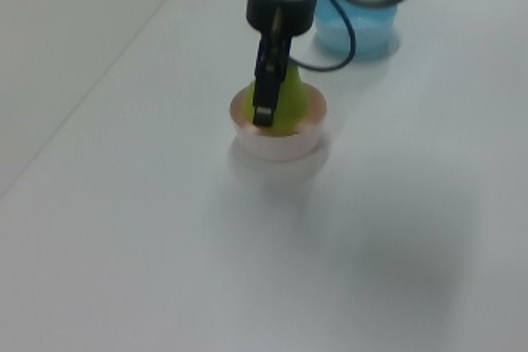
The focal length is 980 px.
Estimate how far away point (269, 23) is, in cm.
102.5
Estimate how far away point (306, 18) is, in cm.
102.9
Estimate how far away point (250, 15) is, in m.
1.038
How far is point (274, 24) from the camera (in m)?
1.024
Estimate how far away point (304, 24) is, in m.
1.034
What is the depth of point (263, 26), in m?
1.030
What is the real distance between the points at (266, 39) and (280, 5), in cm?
3.9
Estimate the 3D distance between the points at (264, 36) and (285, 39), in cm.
2.2
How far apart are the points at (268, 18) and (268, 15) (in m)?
0.004
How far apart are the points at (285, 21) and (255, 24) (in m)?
0.035
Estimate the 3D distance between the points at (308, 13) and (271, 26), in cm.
4.1
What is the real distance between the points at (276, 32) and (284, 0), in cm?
3.6
